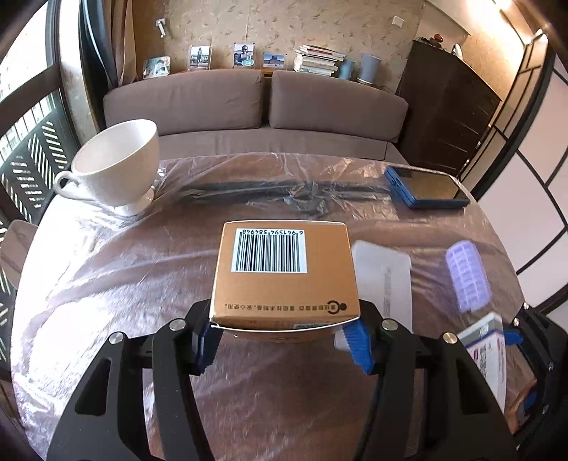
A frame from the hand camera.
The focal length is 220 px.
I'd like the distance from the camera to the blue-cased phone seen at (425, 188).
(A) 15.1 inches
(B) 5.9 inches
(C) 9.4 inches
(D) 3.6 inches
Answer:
C
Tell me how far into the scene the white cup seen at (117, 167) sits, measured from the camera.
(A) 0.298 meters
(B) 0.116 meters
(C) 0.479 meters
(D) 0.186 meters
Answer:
B
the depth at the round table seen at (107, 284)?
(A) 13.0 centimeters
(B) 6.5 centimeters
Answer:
A
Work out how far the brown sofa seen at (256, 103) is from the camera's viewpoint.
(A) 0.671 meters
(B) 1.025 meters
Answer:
B
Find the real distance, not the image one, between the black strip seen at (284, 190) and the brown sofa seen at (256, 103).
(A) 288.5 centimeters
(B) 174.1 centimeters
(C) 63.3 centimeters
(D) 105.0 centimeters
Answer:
D
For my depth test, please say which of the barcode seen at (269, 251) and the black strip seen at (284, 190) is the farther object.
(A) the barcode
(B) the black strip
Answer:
B
